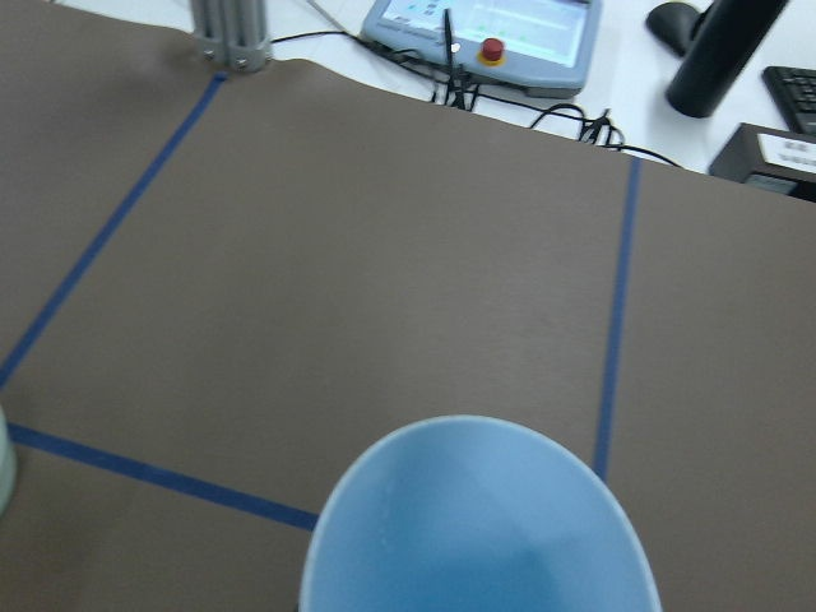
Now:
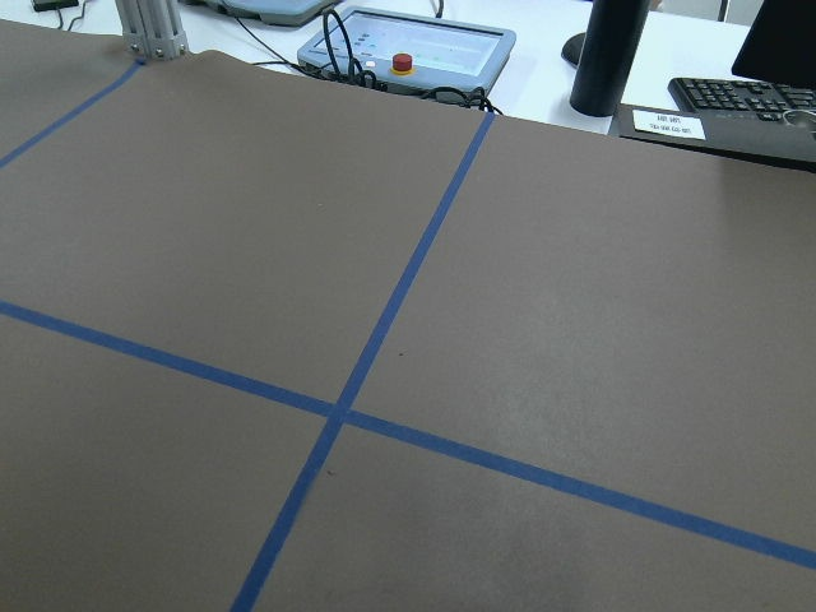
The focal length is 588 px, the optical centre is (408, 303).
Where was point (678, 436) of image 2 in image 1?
out of view
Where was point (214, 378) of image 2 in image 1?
hidden
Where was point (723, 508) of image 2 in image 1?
out of view
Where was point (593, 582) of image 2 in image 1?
out of view
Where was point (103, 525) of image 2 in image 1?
out of view
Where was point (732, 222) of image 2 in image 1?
out of view
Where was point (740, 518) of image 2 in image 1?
out of view
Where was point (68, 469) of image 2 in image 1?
out of view
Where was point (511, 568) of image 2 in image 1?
out of view
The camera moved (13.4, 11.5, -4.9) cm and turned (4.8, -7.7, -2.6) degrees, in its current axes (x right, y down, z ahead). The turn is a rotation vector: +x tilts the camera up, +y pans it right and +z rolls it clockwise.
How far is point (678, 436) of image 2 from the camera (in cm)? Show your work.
Match in image 1: out of view, so can't triangulate
Depth ≈ 36.3 cm
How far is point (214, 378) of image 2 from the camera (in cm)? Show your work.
Match in image 1: hidden, so can't triangulate
Depth ≈ 38.6 cm
